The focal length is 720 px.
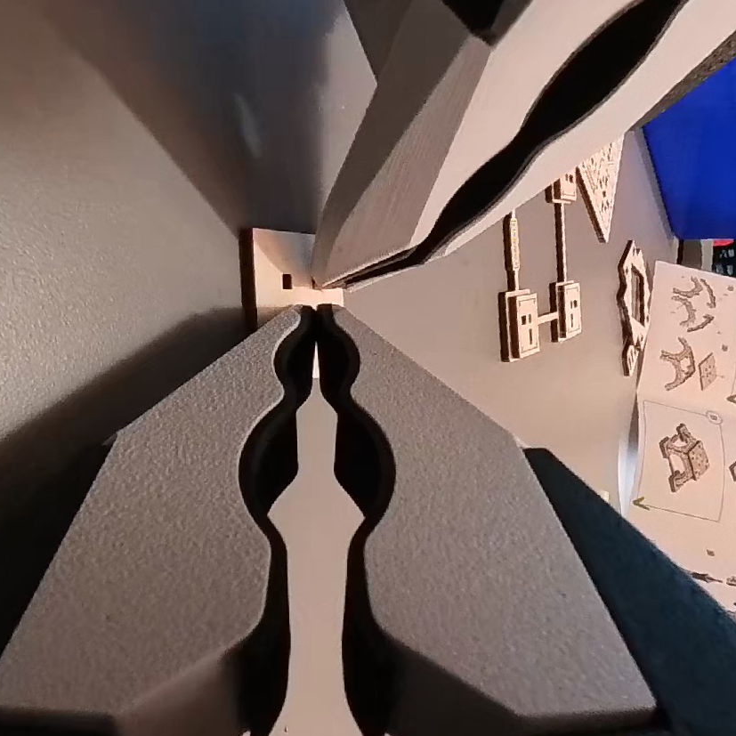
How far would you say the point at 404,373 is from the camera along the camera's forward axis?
0.365ft

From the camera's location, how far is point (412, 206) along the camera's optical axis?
5.16 inches

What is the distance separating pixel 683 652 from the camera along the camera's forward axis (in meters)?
0.07

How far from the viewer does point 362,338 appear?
11.9cm

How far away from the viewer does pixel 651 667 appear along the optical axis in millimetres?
70

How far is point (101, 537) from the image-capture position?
0.259ft

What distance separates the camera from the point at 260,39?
0.484 feet

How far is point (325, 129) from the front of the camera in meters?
0.17

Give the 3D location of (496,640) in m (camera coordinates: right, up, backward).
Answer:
(0.012, -0.026, -0.071)

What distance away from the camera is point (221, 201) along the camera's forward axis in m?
0.14
